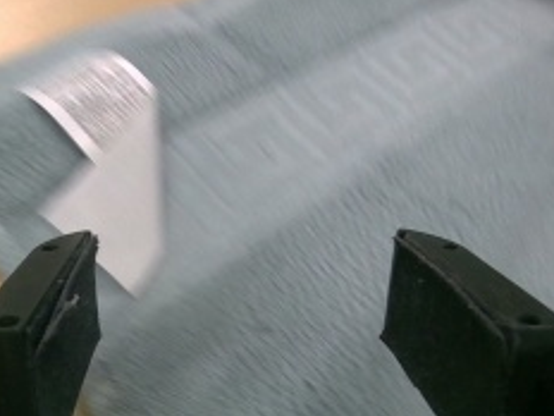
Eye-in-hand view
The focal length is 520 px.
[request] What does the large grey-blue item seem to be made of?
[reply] It seems to be made of soft, fuzzy fabric, like a terry towel.
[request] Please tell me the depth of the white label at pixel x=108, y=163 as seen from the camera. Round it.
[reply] Roughly 16 centimeters.
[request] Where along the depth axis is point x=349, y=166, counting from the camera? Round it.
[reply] Roughly 19 centimeters.
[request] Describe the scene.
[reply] A grey-blue fabric item, likely a towel, fills most of the view, with a woven band running diagonally across it. A folded white tag with printing lies on the left, and a tan surface shows at the top left corner. Two dark gripper jaws reach in from the lower left and right, and the picture is blurry.
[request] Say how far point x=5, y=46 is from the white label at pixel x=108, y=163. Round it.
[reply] Roughly 6 centimeters.
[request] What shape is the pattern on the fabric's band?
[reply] Angular, Greek-key-like lines
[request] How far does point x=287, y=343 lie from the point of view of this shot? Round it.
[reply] Roughly 14 centimeters.
